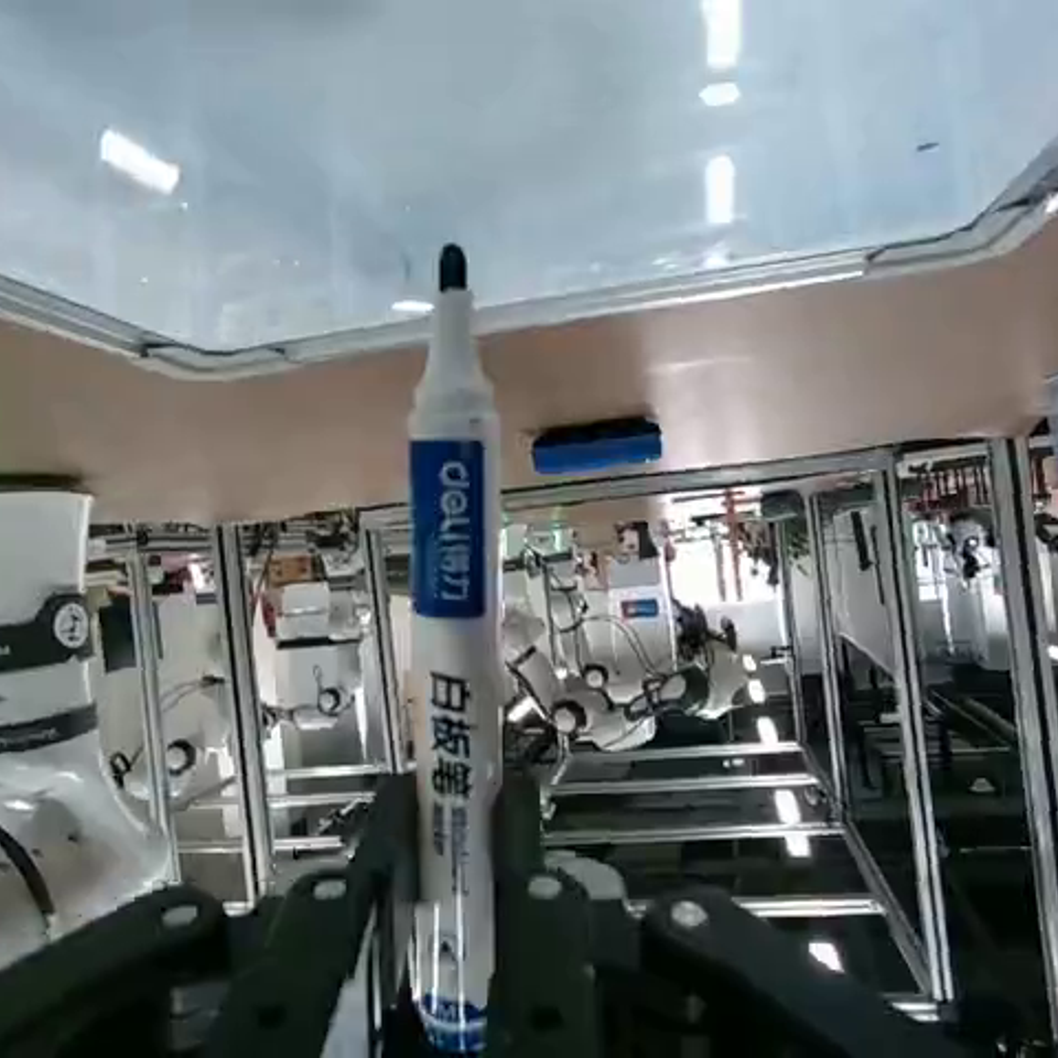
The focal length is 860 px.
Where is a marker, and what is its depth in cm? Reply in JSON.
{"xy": [457, 682], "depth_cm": 13.4}
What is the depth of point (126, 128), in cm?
16.1
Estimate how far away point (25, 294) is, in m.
0.236
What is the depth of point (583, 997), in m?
0.080
